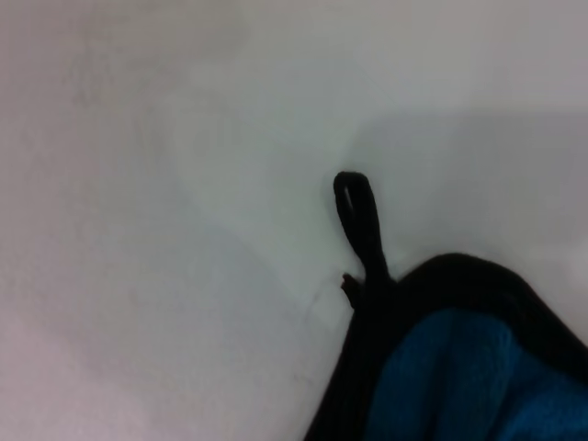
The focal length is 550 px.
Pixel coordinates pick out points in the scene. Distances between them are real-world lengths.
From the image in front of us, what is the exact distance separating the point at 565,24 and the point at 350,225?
0.13 metres

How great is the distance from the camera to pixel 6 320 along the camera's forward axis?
0.618ft

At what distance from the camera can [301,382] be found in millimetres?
194

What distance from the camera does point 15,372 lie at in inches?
7.29

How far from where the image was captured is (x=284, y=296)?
0.654 ft

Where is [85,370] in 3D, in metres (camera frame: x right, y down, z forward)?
(-0.072, 0.050, 0.188)

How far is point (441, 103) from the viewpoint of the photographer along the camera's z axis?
0.22 m

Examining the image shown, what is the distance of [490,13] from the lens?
233mm

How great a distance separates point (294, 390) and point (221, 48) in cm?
13.1

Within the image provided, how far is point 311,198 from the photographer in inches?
8.19

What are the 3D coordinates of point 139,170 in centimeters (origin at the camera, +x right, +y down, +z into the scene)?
(-5.9, -1.9, 20.3)

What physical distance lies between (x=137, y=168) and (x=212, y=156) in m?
0.03

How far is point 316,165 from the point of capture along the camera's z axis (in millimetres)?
211

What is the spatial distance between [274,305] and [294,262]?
0.68 inches

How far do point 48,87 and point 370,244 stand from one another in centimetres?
13.2

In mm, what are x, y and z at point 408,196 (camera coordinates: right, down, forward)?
(41, -10, 212)

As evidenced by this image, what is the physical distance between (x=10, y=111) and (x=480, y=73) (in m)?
0.18

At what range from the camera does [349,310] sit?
0.20 metres
